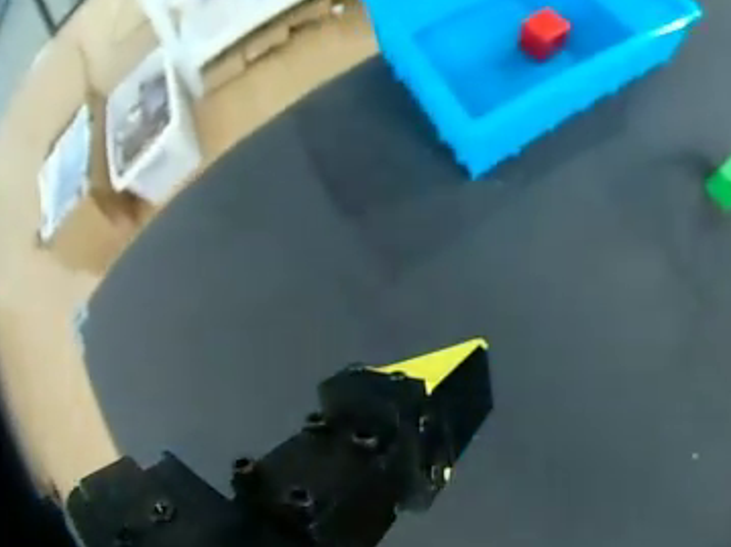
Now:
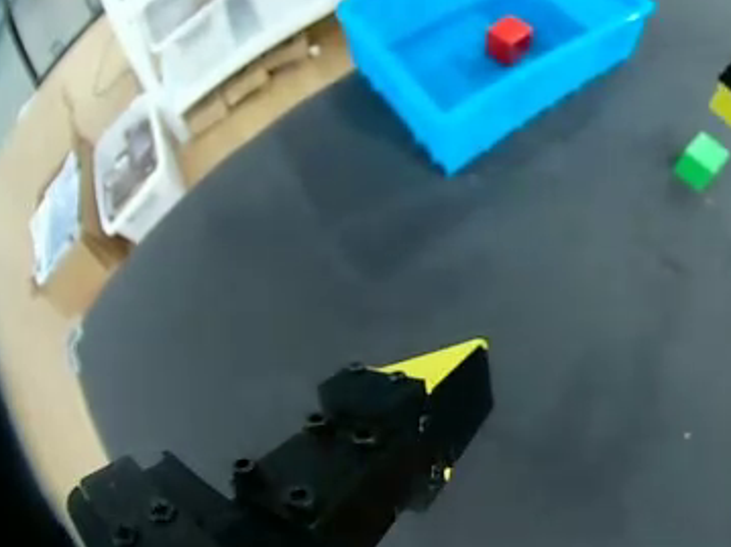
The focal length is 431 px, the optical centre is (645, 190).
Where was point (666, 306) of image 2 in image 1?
[684, 326]
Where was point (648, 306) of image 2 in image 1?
[666, 325]
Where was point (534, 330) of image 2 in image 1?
[552, 344]
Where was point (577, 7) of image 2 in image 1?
[619, 5]
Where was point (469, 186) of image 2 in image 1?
[493, 188]
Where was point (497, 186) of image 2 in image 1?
[523, 191]
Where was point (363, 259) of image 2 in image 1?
[381, 259]
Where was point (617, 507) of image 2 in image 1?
[618, 518]
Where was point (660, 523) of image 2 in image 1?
[657, 535]
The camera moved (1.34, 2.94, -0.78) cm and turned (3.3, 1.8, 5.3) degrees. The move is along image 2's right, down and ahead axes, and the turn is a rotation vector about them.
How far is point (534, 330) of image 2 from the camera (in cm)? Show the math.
Same point in image 1: (552, 344)
Lens distortion: too large to triangulate
Depth by eye ~ 25.8 cm
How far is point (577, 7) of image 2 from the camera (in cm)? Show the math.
Same point in image 1: (619, 5)
Lens distortion: too large to triangulate
Depth by eye ~ 40.7 cm
